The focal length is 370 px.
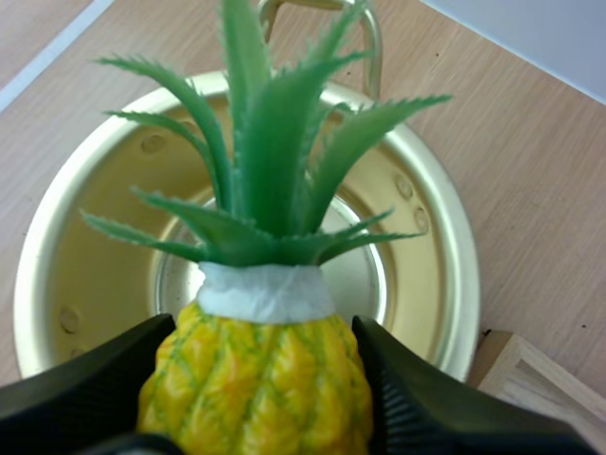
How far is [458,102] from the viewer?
0.21m

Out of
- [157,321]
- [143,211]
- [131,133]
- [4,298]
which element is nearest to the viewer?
[157,321]

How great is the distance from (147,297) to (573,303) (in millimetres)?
218

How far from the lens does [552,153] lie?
0.20 metres

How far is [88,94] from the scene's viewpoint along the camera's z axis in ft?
0.76

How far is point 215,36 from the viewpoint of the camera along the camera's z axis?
0.773ft

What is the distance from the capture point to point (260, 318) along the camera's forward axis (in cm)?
8.3

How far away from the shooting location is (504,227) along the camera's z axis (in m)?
0.20

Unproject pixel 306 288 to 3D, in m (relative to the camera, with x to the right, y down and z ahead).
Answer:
(0.000, 0.014, 0.089)

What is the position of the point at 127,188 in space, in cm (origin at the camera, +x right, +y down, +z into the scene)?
(-7.7, -1.9, 15.9)

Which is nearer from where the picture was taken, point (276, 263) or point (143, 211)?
point (276, 263)

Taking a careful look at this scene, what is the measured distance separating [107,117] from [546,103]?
0.866 feet

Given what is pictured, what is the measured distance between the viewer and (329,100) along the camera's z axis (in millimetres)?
136

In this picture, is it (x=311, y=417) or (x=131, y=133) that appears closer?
(x=311, y=417)

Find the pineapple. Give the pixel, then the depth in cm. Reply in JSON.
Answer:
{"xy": [257, 403], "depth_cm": 7.3}

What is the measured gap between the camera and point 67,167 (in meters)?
0.14

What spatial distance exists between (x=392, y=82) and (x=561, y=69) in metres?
0.10

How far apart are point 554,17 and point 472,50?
0.06 m

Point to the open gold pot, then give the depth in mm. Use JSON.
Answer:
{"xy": [432, 274], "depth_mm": 129}
